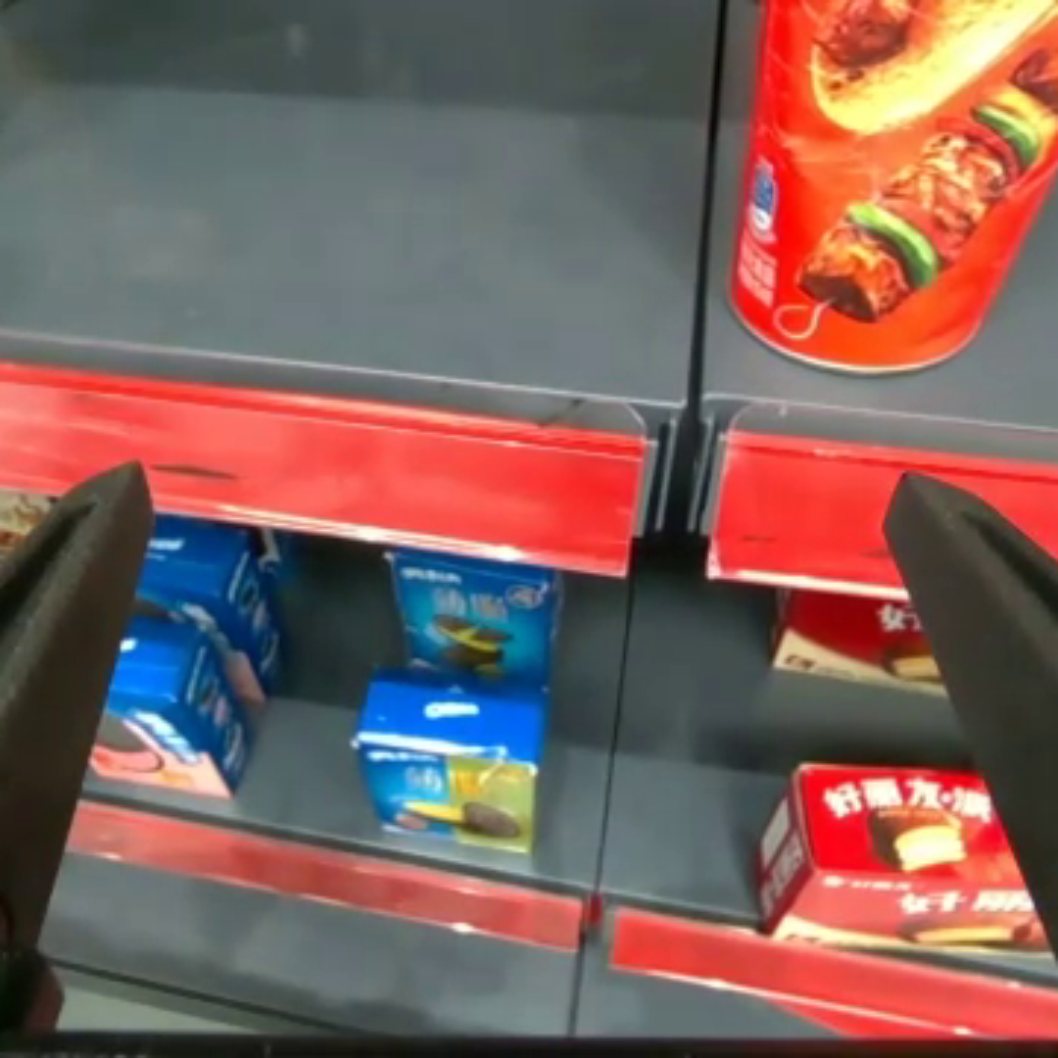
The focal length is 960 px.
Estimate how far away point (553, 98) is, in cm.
33.6
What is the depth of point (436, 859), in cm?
54.7
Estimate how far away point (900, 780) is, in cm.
46.0
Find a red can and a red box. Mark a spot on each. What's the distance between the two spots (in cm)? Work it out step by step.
Red can: at (921, 92), depth ~ 19.1 cm
Red box: at (889, 871), depth ~ 44.0 cm
Gap across the image ~ 26.7 cm
Depth gap = 44.0 - 19.1 = 24.9 cm
Total distance = sqrt(gap across the image**2 + depth gap**2) = sqrt(26.7**2 + 24.9**2) = 36.5 cm
